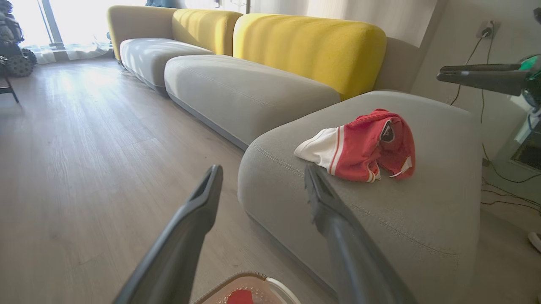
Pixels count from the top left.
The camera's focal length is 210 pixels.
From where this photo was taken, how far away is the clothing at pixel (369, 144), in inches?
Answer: 16.9 inches or so.
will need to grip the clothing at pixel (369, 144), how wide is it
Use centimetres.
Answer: The clothing at pixel (369, 144): about 12.7 centimetres.
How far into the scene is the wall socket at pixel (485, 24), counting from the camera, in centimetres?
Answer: 101.0 centimetres.
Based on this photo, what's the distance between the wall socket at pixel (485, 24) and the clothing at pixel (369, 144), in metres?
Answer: approx 1.258 metres
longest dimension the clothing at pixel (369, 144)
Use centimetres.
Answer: I make the clothing at pixel (369, 144) about 25.1 centimetres.
